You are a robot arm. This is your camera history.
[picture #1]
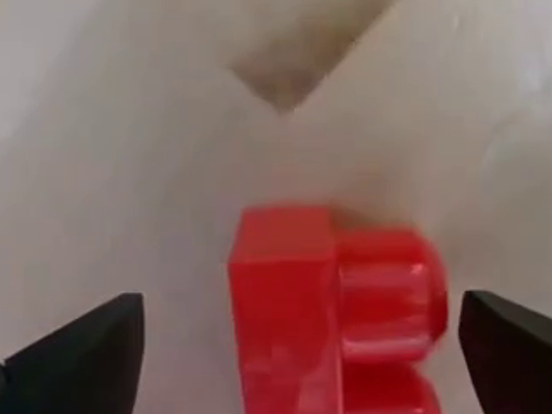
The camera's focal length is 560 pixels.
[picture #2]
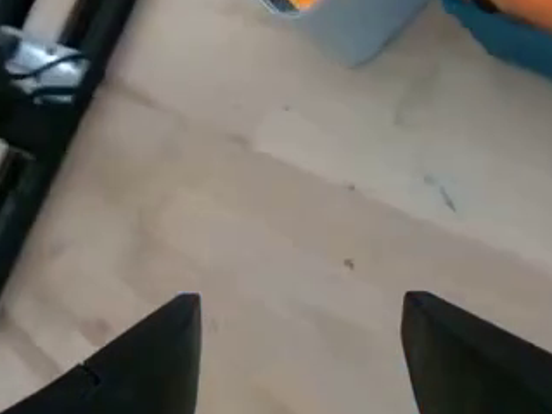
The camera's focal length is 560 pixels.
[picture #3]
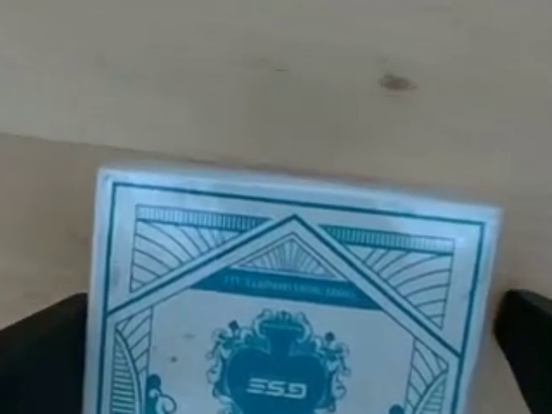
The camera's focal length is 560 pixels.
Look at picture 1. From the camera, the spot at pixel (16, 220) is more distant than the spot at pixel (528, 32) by 29 mm.
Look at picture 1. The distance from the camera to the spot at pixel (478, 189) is 118 mm.
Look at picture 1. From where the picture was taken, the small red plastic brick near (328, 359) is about 100 mm away.
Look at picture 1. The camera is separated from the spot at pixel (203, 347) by 140 mm.
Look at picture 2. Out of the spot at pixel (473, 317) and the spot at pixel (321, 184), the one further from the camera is the spot at pixel (321, 184).
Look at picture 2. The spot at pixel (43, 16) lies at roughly 619 mm from the camera.
